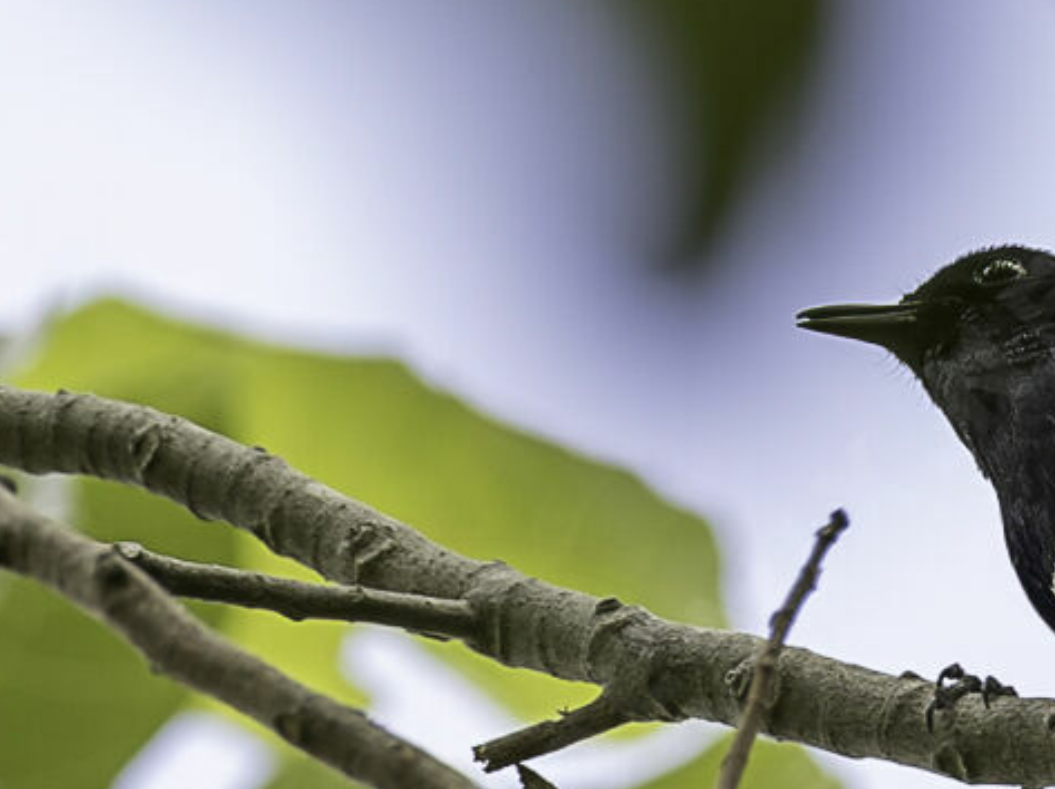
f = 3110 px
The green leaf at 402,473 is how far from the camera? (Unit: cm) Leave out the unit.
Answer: 60.1
